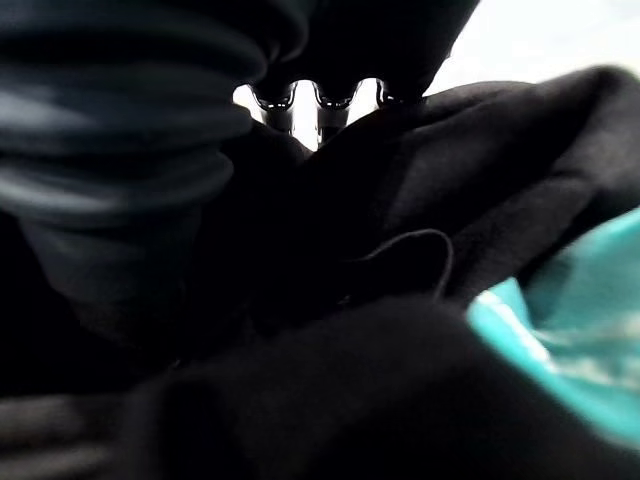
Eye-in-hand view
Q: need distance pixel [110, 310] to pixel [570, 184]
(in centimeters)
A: 11.6
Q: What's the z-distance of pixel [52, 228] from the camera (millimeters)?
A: 62
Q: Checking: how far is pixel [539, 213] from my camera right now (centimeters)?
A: 7.9
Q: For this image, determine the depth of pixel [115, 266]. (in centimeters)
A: 7.0
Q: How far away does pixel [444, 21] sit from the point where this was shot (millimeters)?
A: 83
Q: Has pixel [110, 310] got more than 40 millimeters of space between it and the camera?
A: yes
